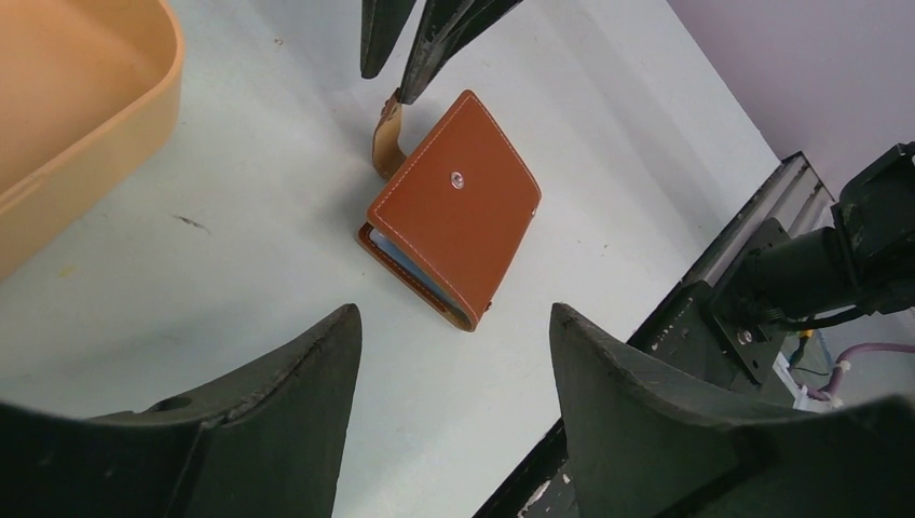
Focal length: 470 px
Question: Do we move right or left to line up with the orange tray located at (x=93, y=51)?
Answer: left

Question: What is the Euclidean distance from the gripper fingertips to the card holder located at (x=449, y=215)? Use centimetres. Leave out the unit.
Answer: 8.4

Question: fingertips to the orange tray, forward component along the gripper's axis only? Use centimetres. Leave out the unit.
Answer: 10.6

